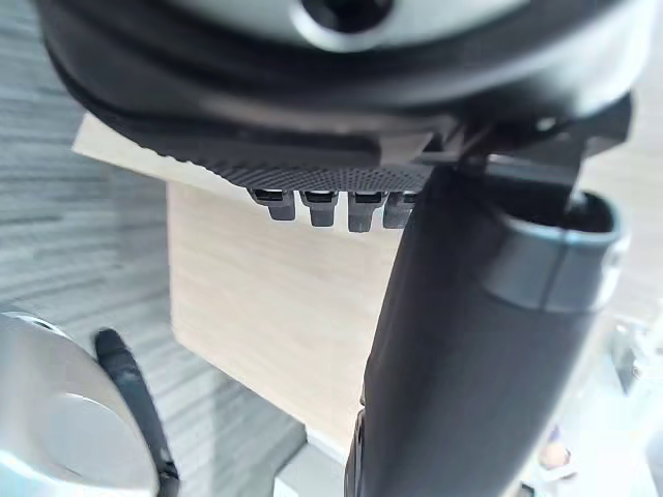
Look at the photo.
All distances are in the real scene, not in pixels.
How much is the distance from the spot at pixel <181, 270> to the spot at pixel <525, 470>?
about 86.1cm
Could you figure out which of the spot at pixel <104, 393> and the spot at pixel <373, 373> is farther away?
the spot at pixel <104, 393>
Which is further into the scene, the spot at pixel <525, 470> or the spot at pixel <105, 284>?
the spot at pixel <105, 284>
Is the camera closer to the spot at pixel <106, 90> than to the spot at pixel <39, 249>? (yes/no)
yes
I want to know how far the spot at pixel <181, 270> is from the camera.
about 78.9cm
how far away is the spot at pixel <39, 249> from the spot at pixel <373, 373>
about 79.2cm
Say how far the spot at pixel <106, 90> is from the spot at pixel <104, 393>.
about 24.3cm
